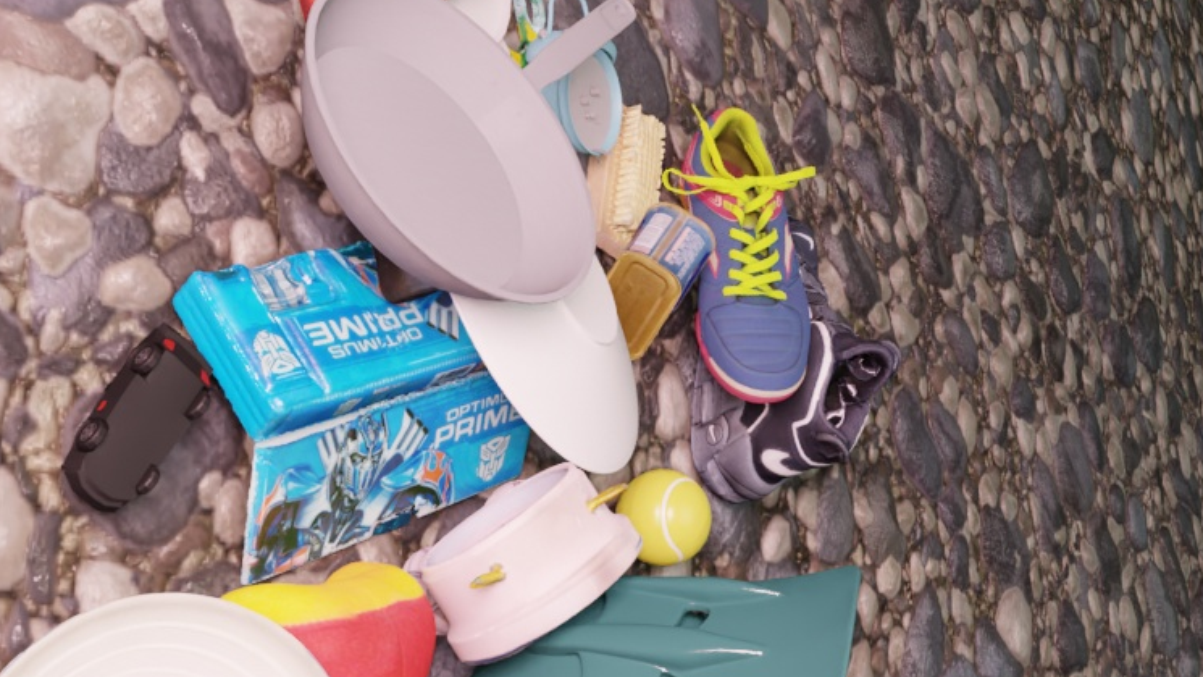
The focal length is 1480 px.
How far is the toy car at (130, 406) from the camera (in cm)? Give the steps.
Edge pixels: (191, 342), (84, 503)
True size parallel to the image plane ≈ 9.2 cm
Size in the image = √((191 - 84)² + (503 - 342)²) = 193 px
Depth = focal length × true size / size in the image = 1480 × 9.2 / 193 = 70.5 cm
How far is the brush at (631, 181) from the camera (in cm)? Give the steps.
Edge pixels: (666, 129), (595, 232)
True size parallel to the image plane ≈ 9.0 cm
Size in the image = √((666 - 595)² + (232 - 129)²) = 125 px
Depth = focal length × true size / size in the image = 1480 × 9.0 / 125 = 106.6 cm
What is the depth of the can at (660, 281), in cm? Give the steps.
Edge pixels: (705, 225), (627, 349)
True size parallel to the image plane ≈ 10.1 cm
Size in the image = √((705 - 627)² + (349 - 225)²) = 146 px
Depth = focal length × true size / size in the image = 1480 × 10.1 / 146 = 102.4 cm
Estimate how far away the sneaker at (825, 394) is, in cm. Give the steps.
Edge pixels: (794, 221), (729, 501)
True size parallel to the image plane ≈ 21.9 cm
Size in the image = √((794 - 729)² + (501 - 221)²) = 287 px
Depth = focal length × true size / size in the image = 1480 × 21.9 / 287 = 112.9 cm
